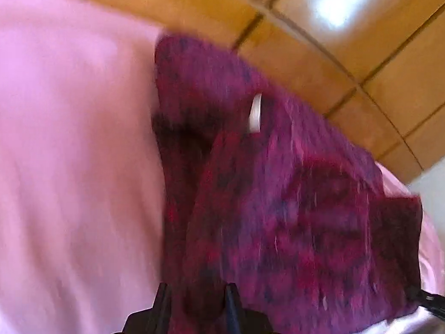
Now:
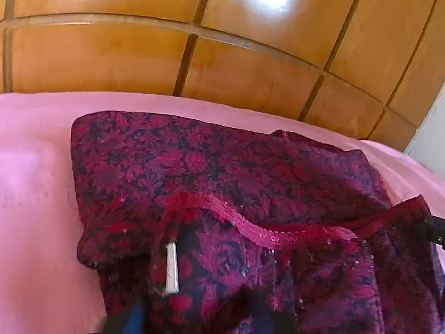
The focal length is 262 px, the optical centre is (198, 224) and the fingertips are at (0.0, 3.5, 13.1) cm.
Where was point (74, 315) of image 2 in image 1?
[133, 158]
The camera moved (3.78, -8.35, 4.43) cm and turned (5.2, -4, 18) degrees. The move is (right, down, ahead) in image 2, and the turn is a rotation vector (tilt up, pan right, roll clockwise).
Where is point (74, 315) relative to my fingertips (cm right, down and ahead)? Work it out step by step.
Same point in image 1: (133, 158)
Lens distortion: too large to triangulate
Depth ≈ 15.8 cm
Right of the camera ≈ -8.5 cm
Down from the camera ≈ 6.2 cm
Offset = (right, down, depth) − fingertips = (-8.5, 6.2, 15.8) − (0.0, 3.5, 13.1) = (-8.5, 2.7, 2.7) cm
Between the fingers? no
